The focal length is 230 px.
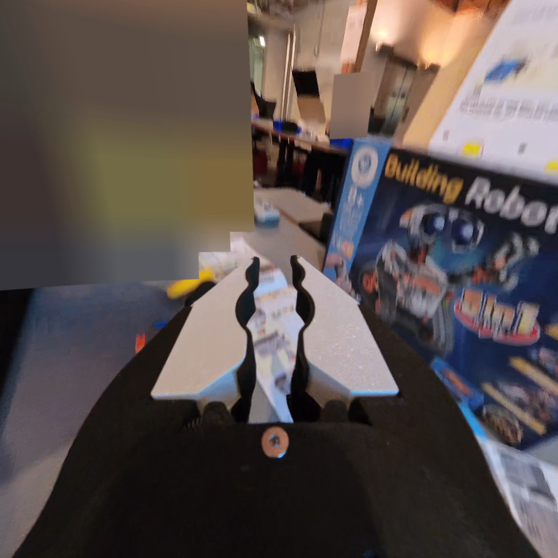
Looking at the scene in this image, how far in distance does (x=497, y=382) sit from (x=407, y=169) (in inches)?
9.16

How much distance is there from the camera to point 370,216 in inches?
12.35

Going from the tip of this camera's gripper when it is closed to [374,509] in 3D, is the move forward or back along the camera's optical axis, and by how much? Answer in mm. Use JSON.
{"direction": "back", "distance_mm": 112}

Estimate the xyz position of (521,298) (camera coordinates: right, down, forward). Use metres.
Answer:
(0.204, 0.017, 0.197)

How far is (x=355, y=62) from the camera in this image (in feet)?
9.11

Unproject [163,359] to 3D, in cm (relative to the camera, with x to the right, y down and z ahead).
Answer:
(-3.6, 2.5, 7.3)

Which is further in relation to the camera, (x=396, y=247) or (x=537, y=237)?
(x=396, y=247)

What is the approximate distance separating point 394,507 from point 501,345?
0.26 meters

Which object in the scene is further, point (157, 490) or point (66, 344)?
point (66, 344)

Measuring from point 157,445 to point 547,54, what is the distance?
0.48m

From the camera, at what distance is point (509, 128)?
28.0 centimetres

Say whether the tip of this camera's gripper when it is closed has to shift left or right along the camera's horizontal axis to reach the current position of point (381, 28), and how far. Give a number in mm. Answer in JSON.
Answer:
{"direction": "right", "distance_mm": 2031}

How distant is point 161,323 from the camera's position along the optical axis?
11.85 inches

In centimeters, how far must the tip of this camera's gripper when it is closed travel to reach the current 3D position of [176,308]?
23.5

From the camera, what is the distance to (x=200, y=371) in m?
0.07

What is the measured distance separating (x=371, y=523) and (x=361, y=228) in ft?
1.08

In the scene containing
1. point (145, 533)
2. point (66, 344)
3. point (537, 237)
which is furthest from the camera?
point (66, 344)

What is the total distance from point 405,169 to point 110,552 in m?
0.32

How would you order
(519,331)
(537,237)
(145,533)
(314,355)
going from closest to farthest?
(145,533), (314,355), (537,237), (519,331)

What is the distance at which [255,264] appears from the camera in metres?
0.13

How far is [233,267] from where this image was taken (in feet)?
1.37

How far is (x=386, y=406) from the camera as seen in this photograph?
0.198 ft

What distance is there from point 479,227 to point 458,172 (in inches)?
2.12

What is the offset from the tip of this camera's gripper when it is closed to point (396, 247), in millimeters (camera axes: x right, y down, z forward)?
(147, -26, 137)

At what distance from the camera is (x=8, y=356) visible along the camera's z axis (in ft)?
0.79

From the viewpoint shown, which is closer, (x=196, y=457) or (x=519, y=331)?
(x=196, y=457)

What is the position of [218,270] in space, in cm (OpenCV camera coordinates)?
(-10.4, -1.5, 40.4)
